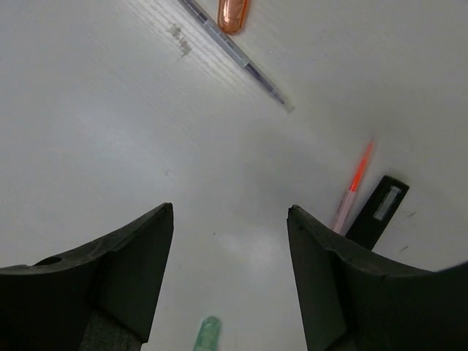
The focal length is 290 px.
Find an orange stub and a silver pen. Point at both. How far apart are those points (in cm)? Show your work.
Orange stub: pixel (232, 13), depth: about 23.2 cm
Silver pen: pixel (234, 55), depth: about 25.0 cm
Difference in the image plane: about 2.7 cm
Depth difference = 25.0 - 23.2 = 1.8 cm
Total distance = sqrt(difference in the image plane^2 + depth difference^2) = sqrt(2.7^2 + 1.8^2) = 3.2 cm
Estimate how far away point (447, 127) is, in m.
0.24
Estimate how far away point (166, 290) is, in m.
0.34
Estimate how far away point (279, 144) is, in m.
0.27
